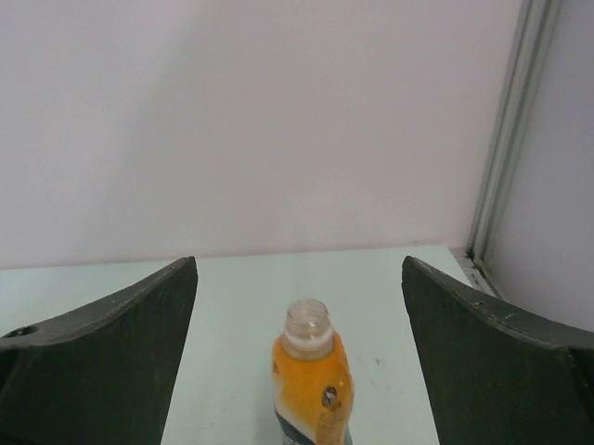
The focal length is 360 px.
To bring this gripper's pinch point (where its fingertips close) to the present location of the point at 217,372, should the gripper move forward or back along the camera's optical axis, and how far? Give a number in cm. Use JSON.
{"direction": "forward", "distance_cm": 29.3}

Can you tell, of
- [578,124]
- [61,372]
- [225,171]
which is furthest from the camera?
[225,171]

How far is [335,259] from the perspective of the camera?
2.040ft

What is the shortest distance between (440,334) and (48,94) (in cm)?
59.3

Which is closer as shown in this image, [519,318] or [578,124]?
[519,318]

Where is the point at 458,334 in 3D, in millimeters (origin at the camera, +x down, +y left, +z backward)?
(29, -42, -95)

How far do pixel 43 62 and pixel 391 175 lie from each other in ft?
1.68

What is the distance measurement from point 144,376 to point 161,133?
491mm

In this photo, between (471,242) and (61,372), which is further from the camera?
(471,242)

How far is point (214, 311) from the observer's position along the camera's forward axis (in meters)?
0.53

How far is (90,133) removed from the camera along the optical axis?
0.53m

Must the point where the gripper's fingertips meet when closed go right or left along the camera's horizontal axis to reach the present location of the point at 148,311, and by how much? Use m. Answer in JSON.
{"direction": "left", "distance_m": 0.043}

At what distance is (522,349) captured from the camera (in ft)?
0.22

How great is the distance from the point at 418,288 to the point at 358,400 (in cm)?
32.2

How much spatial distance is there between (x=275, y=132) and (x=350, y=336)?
30.6cm

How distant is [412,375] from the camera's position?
0.42 meters

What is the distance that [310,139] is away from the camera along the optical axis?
1.766 ft

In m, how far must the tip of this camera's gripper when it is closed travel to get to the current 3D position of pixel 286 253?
0.49

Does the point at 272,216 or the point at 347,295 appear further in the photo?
the point at 272,216

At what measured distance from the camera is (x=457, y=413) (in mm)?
98

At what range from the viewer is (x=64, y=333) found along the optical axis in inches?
2.95

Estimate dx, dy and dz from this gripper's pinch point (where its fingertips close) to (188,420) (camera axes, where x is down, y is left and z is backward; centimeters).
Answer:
(19.7, 12.1, -24.3)

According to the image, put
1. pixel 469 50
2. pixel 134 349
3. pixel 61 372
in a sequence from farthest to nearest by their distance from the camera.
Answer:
pixel 469 50 → pixel 134 349 → pixel 61 372

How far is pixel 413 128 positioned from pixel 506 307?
48.2 centimetres

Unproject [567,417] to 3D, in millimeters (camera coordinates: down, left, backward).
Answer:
(32, -45, -60)

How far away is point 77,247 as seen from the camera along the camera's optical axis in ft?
2.07

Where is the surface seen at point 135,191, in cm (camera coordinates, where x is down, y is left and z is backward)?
(-5.3, 26.4, -57.8)
